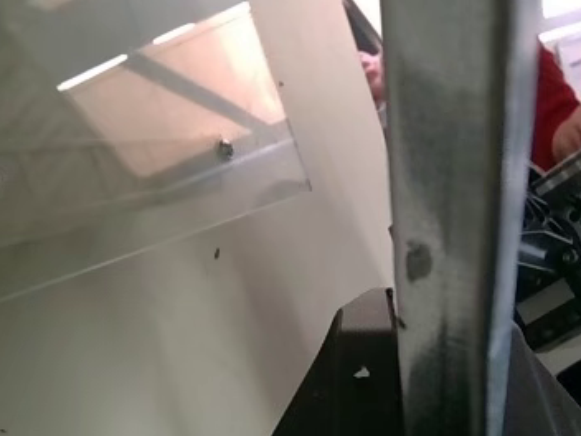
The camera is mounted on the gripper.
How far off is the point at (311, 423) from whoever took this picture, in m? About 0.069m
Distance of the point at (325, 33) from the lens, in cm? About 53.2cm
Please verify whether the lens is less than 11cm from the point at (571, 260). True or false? False
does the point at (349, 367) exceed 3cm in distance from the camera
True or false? True
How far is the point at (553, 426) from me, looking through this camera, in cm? About 6.6cm
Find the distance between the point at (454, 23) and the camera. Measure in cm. About 4.3cm
